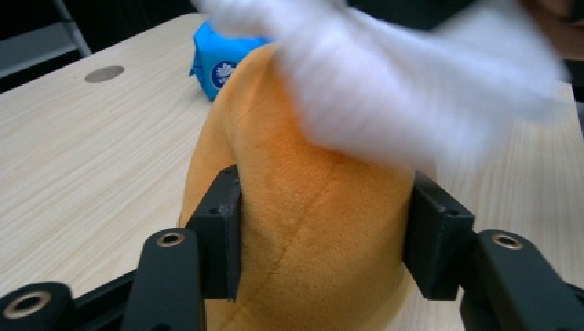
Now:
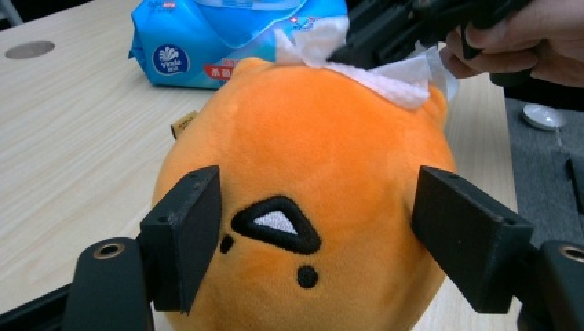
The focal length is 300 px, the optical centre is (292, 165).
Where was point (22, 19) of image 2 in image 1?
[91, 50]
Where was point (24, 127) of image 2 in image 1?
[102, 141]
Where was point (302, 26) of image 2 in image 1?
hidden
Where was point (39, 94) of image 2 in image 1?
[113, 112]
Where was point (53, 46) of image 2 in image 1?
[122, 69]
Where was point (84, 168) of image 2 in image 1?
[154, 177]
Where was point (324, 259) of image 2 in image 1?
moved
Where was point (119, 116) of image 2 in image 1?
[181, 129]
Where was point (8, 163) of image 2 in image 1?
[92, 172]
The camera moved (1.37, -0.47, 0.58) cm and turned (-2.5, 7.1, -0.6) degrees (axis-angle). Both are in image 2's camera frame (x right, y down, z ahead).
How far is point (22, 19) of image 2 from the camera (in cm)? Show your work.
Match in image 1: (91, 50)
Lens distortion: small
Without the rotation = (91, 50) rotated by (2.5, -7.1, 0.6) degrees = (29, 20)
Shift in x = 29 − 22 = 7 px, too small to triangulate
Depth by eye ≈ 153.2 cm
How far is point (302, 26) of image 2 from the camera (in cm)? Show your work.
Match in image 1: hidden, so can't triangulate
Depth by eye ≈ 26.1 cm
